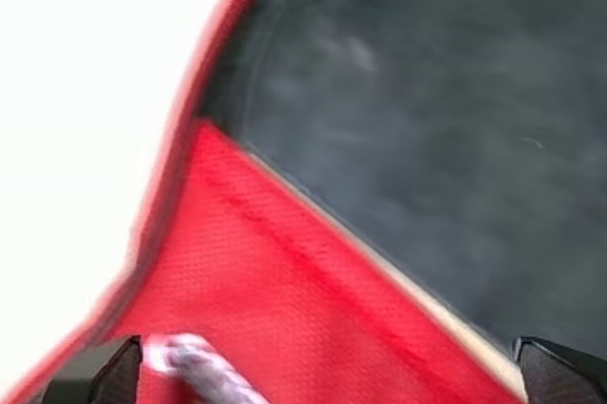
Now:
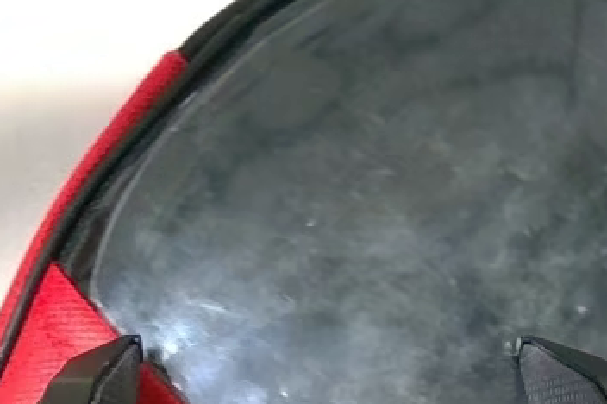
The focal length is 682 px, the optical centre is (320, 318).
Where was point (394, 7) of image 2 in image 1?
out of view
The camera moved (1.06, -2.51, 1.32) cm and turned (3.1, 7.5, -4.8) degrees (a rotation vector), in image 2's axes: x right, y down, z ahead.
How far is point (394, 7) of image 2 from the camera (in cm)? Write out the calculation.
Same point in image 1: out of view, so can't triangulate
Estimated depth: about 14.8 cm
